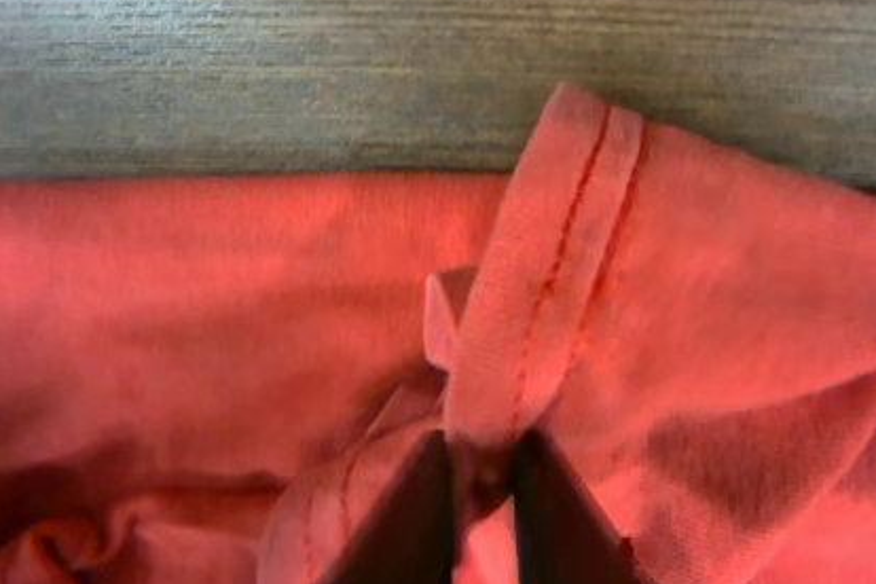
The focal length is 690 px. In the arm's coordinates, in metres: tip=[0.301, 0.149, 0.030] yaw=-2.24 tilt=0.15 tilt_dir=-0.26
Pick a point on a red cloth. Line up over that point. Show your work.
Red cloth: pixel (845, 379)
Going straight down, the gripper lands at: (495, 463)
Gap right in the image ≈ 0.053 m
Gap up in the image ≈ 0.005 m
Image right, in the arm's axes = (cos(yaw), sin(yaw)) = (cos(-2.24), sin(-2.24)) = (-0.620, -0.784)
Image up, in the arm's axes = (-sin(yaw), cos(yaw)) = (0.784, -0.620)
Move = gap right × image right + gap up × image up = 0.053 × (-0.620, -0.784) + 0.005 × (0.784, -0.620) = (-0.029, -0.045) m
Goal = tip + move = (0.301, 0.149) + (-0.029, -0.045) = (0.272, 0.104) m
Length of the move = √((-0.029)² + (-0.045)²) = 0.054 m
Already lined up (within 0.02 m)? 0.054 ≥ 0.02, so no
